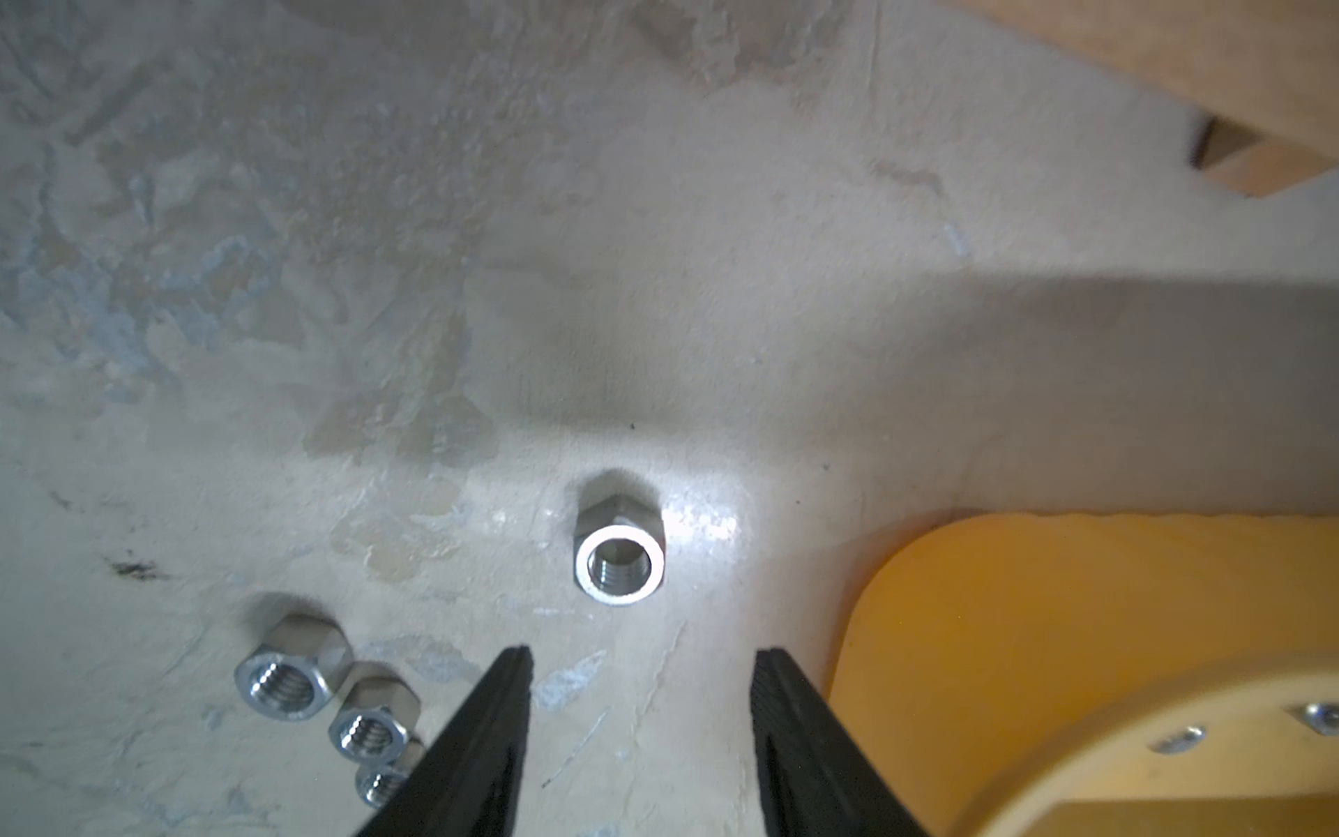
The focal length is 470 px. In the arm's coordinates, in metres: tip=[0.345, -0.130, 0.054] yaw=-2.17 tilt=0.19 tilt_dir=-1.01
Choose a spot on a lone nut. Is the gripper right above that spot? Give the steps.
Lone nut: pixel (621, 564)
Spot straight below the gripper: (640, 577)
Error right in the picture ≈ -0.005 m
Error up in the picture ≈ -0.001 m
Picture right, in the arm's axes = (cos(yaw), sin(yaw)) = (cos(-2.17), sin(-2.17)) = (-0.564, -0.826)
Picture up, in the arm's axes = (-sin(yaw), cos(yaw)) = (0.826, -0.564)
Move = error right · picture right + error up · picture up = -0.005 · (-0.564, -0.826) + (-0.001) · (0.826, -0.564) = (0.002, 0.005) m
Target = tip + move = (0.345, -0.130) + (0.002, 0.005) = (0.347, -0.125) m
Length of the move = √(0.002² + 0.005²) = 0.005 m
Lined up (within 0.02 m)? 0.005 < 0.02, so yes
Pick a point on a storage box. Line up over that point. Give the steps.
Storage box: pixel (1015, 615)
Spot straight below the gripper: (640, 577)
Error right in the picture ≈ 0.076 m
Error up in the picture ≈ 0.009 m (measured in the arm's xy plane; from this camera angle, the point appears below the landing spot)
Picture right, in the arm's axes = (cos(yaw), sin(yaw)) = (cos(-2.17), sin(-2.17)) = (-0.564, -0.826)
Picture up, in the arm's axes = (-sin(yaw), cos(yaw)) = (0.826, -0.564)
Move = error right · picture right + error up · picture up = 0.076 · (-0.564, -0.826) + 0.009 · (0.826, -0.564) = (-0.035, -0.068) m
Target = tip + move = (0.345, -0.130) + (-0.035, -0.068) = (0.310, -0.198) m
Length of the move = √((-0.035)² + (-0.068)²) = 0.076 m
Already lined up (within 0.02 m)? 0.076 ≥ 0.02, so no
